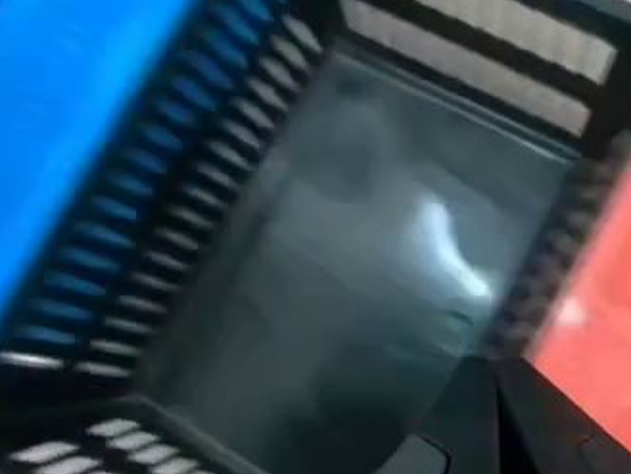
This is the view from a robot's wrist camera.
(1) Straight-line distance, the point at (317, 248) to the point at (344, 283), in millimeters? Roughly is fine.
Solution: 14
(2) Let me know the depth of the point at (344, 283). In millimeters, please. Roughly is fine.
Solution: 198
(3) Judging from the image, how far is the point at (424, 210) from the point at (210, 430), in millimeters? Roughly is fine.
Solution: 97
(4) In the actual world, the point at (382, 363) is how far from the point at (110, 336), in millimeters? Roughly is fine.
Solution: 80
